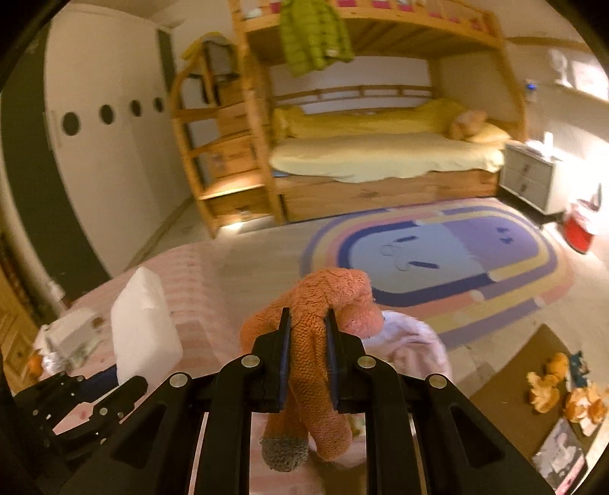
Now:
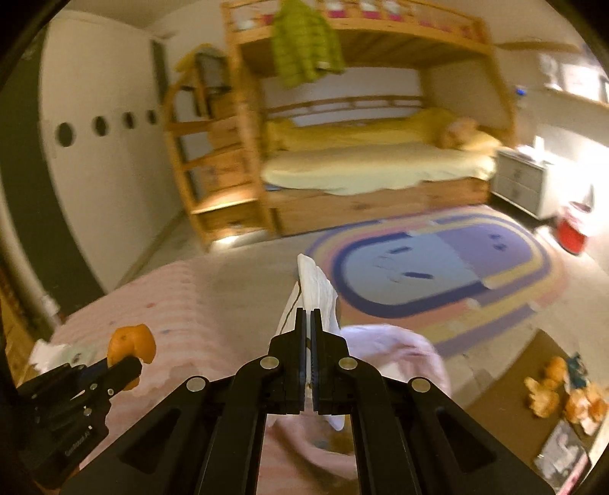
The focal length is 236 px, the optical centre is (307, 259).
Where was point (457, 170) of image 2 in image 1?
[465, 161]
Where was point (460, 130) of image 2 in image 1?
[469, 122]
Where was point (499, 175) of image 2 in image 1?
[508, 168]
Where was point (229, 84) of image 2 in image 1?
[237, 71]
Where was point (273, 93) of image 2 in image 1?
[281, 80]
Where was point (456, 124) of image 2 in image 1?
[466, 116]
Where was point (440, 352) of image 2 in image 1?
[444, 341]
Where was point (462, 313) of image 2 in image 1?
[467, 304]
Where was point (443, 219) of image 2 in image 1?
[450, 210]
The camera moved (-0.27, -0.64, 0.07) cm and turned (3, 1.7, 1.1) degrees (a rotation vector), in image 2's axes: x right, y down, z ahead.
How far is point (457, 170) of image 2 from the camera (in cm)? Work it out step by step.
Same point in image 1: (465, 161)
Lens distortion: too large to triangulate
Depth by eye ≈ 117.8 cm
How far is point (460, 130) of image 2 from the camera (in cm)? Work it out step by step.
Same point in image 1: (469, 122)
Lens distortion: too large to triangulate
Depth by eye ≈ 136.2 cm
